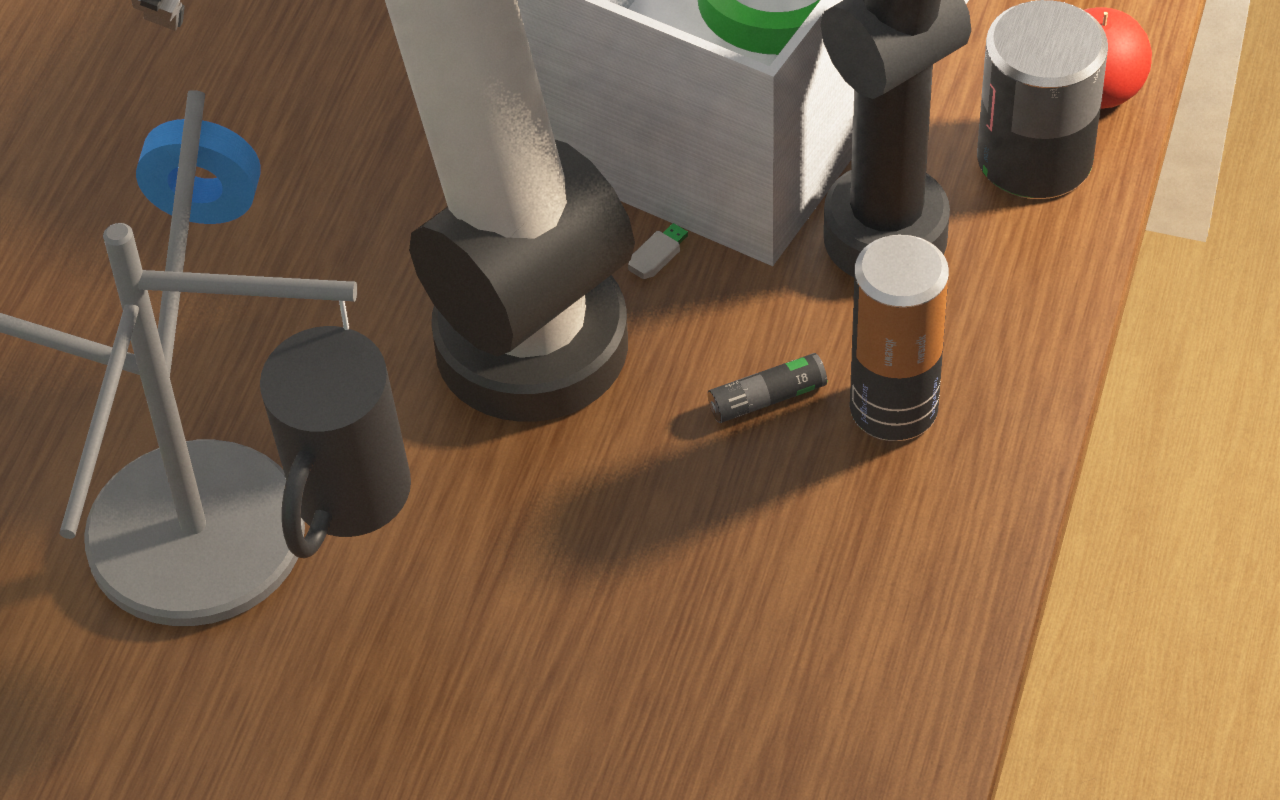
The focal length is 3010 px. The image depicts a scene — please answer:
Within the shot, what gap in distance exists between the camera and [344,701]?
169.0 cm

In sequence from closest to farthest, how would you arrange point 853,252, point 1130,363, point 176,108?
point 853,252, point 176,108, point 1130,363

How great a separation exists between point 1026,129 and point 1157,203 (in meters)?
0.93

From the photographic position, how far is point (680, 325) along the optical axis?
1.85 metres

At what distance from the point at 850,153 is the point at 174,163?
456 millimetres

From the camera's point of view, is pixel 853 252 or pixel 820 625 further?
pixel 853 252

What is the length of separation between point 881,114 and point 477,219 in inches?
9.78

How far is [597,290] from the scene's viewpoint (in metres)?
1.82

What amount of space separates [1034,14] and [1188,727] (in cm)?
81.7

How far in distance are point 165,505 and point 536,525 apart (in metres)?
0.22

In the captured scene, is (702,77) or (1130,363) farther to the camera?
(1130,363)

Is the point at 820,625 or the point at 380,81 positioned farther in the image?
the point at 380,81

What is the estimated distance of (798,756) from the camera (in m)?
1.66

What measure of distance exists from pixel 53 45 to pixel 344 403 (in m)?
0.56

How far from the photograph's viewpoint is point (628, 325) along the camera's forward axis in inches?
72.84

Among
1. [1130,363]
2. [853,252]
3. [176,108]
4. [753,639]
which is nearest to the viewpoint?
[753,639]

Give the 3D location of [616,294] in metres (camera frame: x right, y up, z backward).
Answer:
(-0.014, 0.064, -1.820)

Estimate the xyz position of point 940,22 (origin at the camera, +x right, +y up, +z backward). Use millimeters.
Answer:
(171, 215, -1715)

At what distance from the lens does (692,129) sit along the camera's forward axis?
71.60 inches

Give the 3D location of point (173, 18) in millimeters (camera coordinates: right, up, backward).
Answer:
(-292, 239, -1883)

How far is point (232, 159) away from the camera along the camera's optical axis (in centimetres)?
169.1

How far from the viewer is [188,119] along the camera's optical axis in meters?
1.68

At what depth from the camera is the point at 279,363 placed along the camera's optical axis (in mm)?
1578
